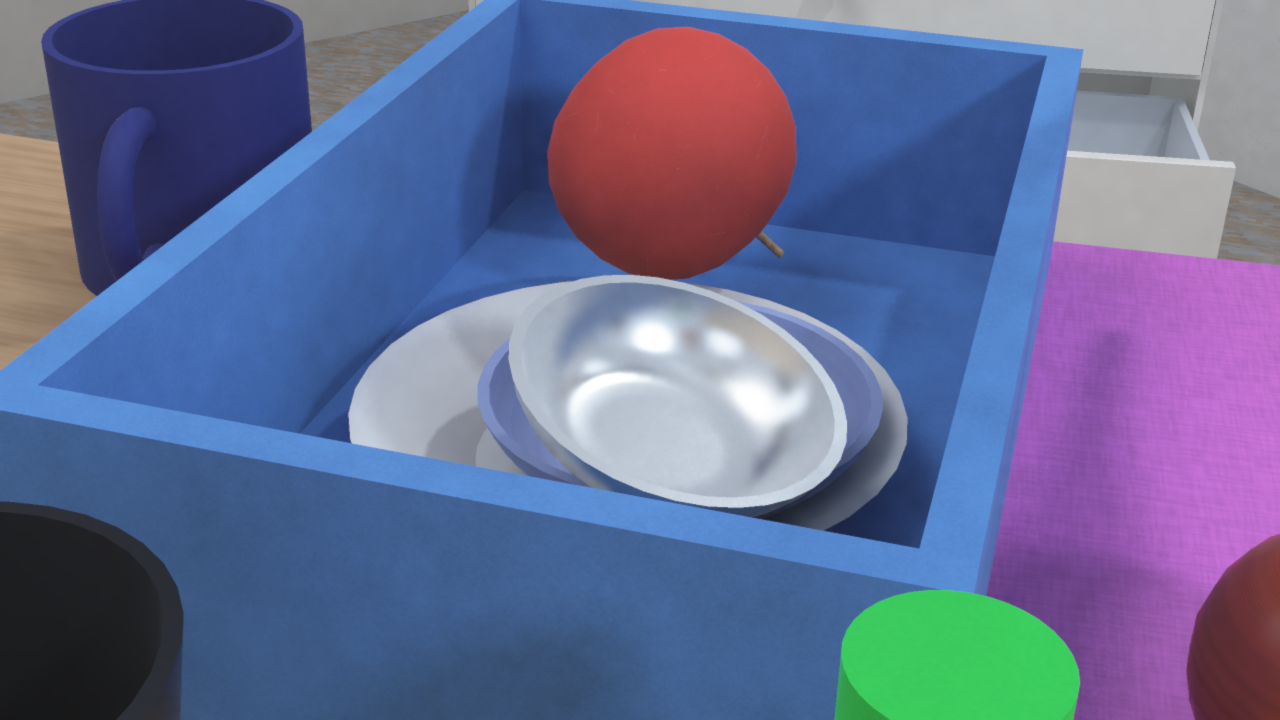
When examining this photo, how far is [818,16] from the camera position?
1.553m

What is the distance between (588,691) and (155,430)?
0.098 meters

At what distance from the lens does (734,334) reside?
1.316 feet

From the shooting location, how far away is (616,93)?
0.462 m

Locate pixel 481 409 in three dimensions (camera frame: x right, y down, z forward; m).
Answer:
(-0.040, 0.012, 0.409)

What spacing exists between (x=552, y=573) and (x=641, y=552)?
0.062 ft

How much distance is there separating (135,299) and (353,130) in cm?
10.8

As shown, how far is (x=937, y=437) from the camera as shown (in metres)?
0.455

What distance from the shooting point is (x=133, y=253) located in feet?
1.540

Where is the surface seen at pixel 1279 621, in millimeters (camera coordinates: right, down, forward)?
(121, 50, 309)

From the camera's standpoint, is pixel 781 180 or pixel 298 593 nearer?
pixel 298 593

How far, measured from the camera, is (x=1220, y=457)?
0.455m

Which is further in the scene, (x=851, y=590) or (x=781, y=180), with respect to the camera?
(x=781, y=180)

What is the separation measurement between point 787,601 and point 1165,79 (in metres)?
1.557

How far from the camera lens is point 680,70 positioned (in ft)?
1.511

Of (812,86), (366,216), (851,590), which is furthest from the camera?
(812,86)

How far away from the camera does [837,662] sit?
291mm
